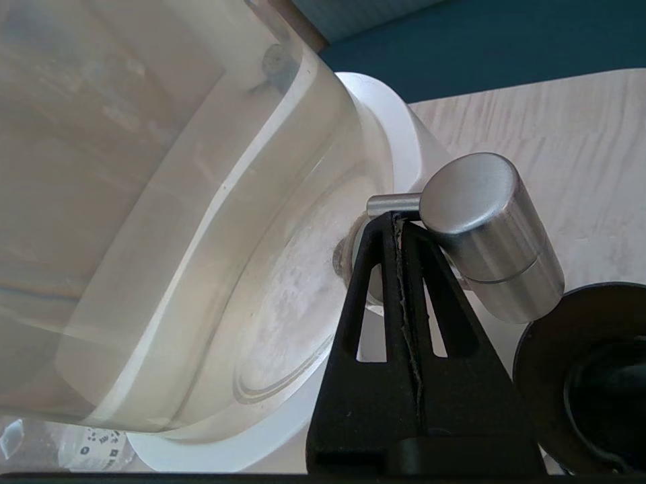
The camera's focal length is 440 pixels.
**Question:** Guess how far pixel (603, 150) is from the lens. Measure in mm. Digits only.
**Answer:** 362

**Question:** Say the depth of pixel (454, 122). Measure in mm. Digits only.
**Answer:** 502

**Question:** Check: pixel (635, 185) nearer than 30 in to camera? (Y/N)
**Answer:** Y

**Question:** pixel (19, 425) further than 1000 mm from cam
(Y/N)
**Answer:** N

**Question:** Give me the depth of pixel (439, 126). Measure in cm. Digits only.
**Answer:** 51.5

